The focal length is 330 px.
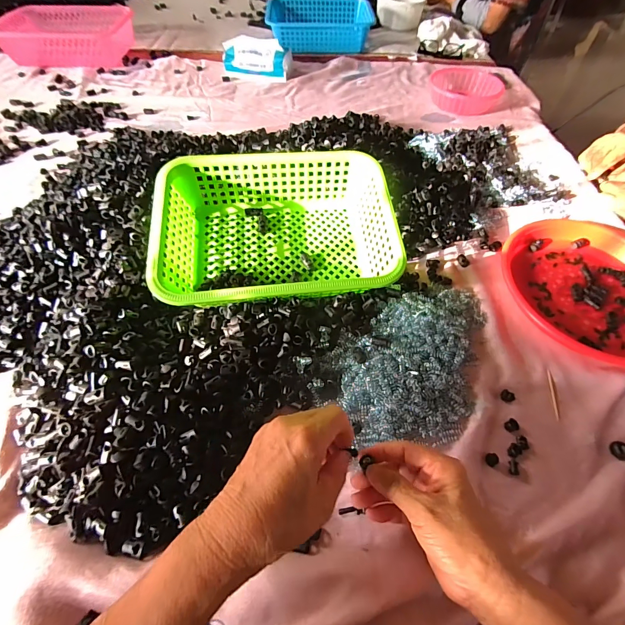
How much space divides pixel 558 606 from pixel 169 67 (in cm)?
119.4

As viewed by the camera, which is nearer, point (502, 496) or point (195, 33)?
point (502, 496)

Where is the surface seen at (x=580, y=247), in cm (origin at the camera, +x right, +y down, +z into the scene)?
(43.8, -10.7, 51.9)

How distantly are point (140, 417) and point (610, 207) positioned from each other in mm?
793

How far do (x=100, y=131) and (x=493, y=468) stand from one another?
922 millimetres

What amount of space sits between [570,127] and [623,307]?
0.631 meters

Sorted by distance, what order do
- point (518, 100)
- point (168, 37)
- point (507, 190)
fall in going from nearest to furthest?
point (507, 190), point (518, 100), point (168, 37)

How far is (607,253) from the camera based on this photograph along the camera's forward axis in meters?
0.511

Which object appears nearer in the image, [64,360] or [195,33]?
[64,360]

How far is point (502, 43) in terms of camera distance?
44.54 inches

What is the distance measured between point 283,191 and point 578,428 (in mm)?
489

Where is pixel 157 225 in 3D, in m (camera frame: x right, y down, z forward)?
(-0.184, -0.105, 0.405)

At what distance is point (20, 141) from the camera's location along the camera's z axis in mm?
694

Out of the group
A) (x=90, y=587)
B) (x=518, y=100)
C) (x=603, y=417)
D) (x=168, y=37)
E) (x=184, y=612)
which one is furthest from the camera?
(x=168, y=37)

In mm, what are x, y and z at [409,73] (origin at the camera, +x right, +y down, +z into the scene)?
(269, -661, 886)

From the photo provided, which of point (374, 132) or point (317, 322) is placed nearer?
point (317, 322)

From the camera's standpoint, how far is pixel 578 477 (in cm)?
34.8

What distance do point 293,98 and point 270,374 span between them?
71.9 cm

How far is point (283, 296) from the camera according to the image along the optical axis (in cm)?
42.7

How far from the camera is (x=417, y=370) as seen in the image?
1.279 ft

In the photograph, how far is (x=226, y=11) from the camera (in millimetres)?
1108

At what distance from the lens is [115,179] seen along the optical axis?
485 mm

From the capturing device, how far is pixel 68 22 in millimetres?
952
